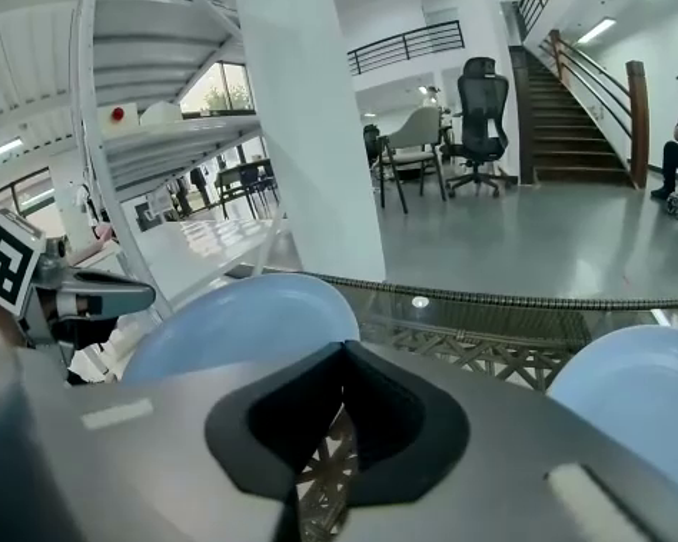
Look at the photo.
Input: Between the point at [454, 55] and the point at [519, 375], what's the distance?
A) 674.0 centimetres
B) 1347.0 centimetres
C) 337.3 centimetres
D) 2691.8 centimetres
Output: A
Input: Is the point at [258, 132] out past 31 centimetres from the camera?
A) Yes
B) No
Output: A
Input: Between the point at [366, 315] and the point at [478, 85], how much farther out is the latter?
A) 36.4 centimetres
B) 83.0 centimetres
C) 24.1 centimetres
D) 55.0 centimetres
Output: B
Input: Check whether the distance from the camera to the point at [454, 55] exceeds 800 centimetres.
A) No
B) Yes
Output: A
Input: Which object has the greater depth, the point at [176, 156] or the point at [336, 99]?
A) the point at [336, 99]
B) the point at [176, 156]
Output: B
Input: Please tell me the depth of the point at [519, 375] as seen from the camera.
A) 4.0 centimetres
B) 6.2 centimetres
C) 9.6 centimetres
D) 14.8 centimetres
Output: D
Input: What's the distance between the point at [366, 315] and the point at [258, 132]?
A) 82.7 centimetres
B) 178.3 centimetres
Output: A
